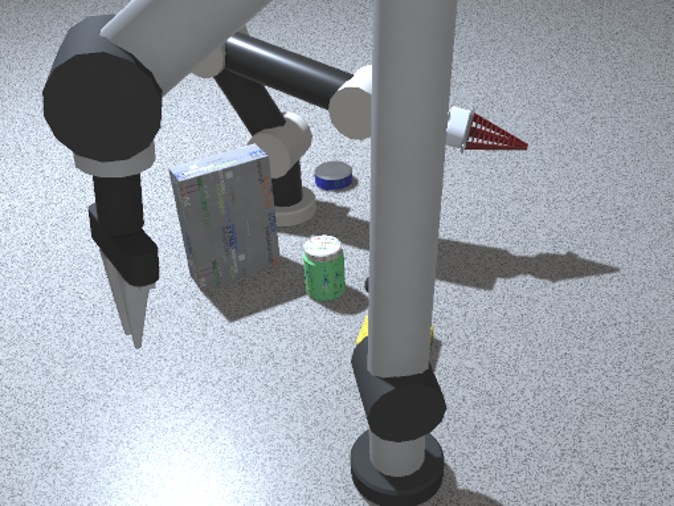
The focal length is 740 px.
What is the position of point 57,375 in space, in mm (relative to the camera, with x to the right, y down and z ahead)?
(-457, 200, 1200)

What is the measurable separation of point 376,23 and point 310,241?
682 mm

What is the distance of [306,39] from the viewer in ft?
8.292

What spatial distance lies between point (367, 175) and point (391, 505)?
91.3 centimetres

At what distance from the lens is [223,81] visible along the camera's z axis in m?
1.433

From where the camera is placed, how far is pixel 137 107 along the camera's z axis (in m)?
0.616

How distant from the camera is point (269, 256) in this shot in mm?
1411

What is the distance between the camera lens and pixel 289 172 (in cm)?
150.6

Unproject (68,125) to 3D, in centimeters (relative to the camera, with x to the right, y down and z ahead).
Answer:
(-22.2, -10.5, 61.4)

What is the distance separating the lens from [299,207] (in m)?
1.540

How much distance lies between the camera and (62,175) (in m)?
1.793

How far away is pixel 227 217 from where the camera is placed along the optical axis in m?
1.324

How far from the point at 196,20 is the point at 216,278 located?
2.679ft

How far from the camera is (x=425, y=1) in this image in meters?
0.626

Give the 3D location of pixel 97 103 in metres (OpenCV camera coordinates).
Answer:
(-0.196, -0.121, 0.609)
